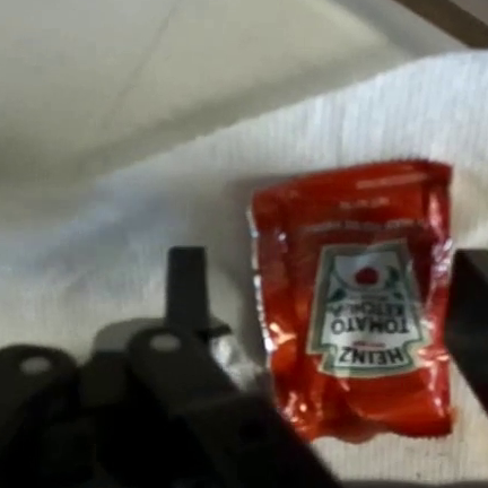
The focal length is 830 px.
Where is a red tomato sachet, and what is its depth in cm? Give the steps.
Pixel: (351, 225)
Opposite edges: (259, 309), (447, 296)
Span in pixels = sqrt((447 - 259)^2 + (309 - 296)^2) = 188 px
True span ≈ 3.8 cm
Depth = focal length * true span / span in pixels = 830 * 3.8 / 188 = 16.8 cm
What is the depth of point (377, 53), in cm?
15.4
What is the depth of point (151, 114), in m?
0.16
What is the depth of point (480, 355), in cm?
15.0
